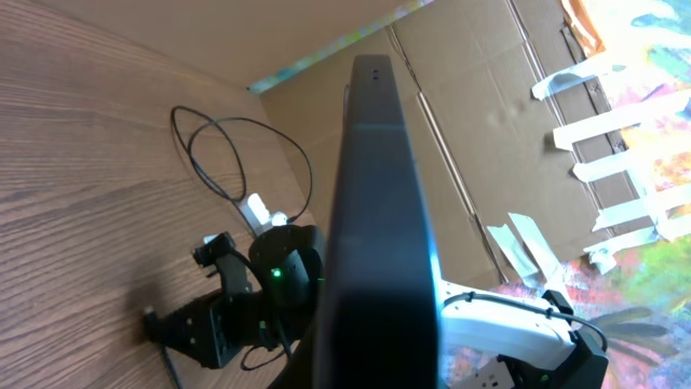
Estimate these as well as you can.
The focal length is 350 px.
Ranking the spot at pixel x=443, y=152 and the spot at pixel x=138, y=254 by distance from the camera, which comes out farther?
The spot at pixel x=443, y=152.

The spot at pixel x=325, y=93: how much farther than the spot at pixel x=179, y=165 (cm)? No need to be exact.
Approximately 47 centimeters.

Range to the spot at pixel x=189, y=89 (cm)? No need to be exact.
Approximately 71 centimeters.

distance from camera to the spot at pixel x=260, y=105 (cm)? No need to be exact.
Approximately 106 centimeters.

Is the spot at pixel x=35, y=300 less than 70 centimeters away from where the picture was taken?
Yes.

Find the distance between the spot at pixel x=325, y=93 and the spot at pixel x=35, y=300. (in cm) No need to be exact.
Approximately 86 centimeters.

